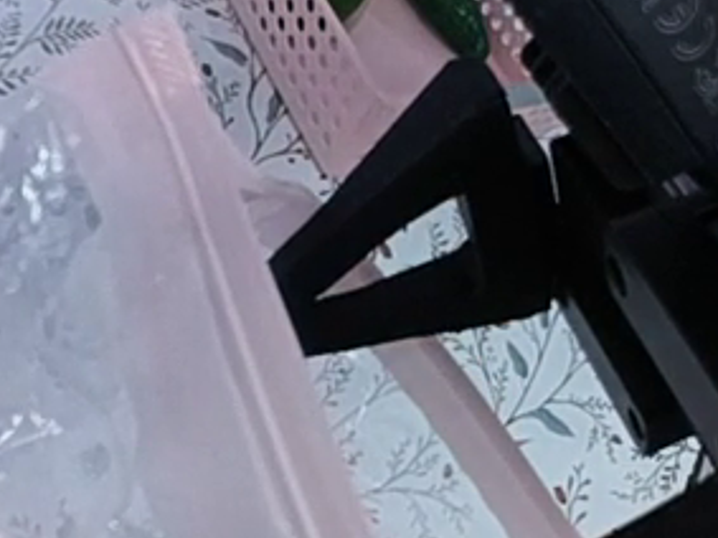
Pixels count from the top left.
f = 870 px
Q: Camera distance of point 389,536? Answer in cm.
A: 40.2 cm
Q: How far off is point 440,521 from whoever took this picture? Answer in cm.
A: 41.7 cm
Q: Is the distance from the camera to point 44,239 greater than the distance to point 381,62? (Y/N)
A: N
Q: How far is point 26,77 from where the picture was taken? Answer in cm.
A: 44.7 cm
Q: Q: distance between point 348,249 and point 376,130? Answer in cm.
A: 29.1 cm
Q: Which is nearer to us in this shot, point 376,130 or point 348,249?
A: point 348,249
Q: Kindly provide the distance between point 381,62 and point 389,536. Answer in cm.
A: 31.3 cm
